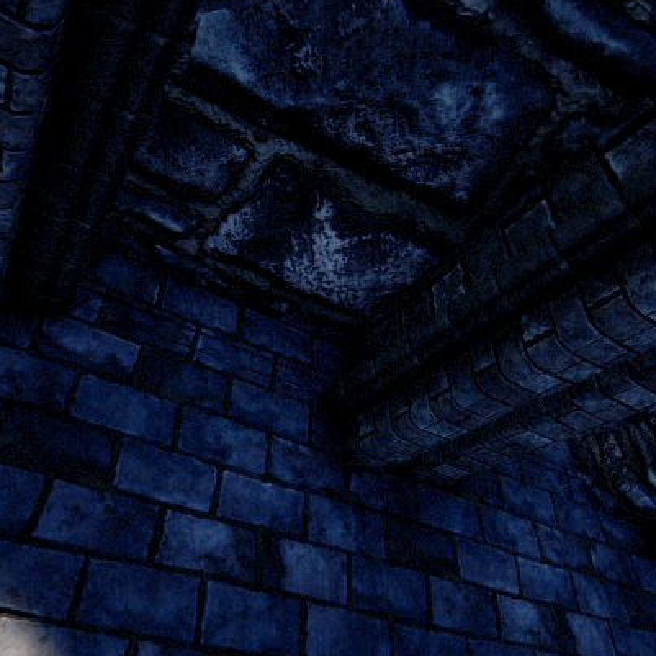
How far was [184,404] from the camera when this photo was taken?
6.23 feet

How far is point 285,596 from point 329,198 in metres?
1.39

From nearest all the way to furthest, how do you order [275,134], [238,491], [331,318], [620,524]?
1. [275,134]
2. [238,491]
3. [331,318]
4. [620,524]

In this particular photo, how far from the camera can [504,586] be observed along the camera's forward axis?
94.7 inches

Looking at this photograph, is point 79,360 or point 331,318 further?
point 331,318

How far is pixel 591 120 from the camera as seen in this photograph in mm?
1700

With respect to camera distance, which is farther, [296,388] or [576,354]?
[296,388]

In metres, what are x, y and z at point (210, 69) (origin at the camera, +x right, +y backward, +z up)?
(-0.36, -1.53, 0.78)

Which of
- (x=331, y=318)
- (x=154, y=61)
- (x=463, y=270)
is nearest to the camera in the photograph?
(x=154, y=61)

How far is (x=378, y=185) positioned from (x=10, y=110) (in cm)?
122

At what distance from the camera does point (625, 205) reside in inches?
55.8

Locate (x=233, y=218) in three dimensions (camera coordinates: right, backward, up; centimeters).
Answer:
(-37, -199, 42)

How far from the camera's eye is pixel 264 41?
1.47 m

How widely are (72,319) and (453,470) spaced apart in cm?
166

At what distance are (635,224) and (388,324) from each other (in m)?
1.05

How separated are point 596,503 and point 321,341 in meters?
1.87

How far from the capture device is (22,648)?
127 centimetres

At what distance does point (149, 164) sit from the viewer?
1.78 meters

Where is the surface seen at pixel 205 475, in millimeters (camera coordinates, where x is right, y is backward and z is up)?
(-440, -1813, -519)

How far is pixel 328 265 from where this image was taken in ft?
7.21

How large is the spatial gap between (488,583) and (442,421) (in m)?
0.93

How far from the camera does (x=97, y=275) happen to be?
195cm
